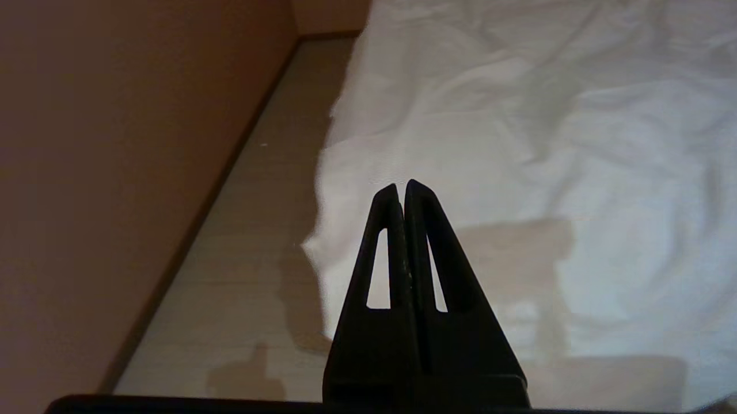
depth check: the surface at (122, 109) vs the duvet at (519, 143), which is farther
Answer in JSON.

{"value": "surface at (122, 109)"}

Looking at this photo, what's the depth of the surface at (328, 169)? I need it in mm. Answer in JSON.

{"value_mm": 490}

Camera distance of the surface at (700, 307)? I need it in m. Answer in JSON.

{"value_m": 0.376}

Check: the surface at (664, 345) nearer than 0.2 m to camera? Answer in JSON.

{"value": false}

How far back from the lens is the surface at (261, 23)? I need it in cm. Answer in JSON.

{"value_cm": 174.5}

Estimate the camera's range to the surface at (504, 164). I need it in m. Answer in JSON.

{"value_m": 0.439}

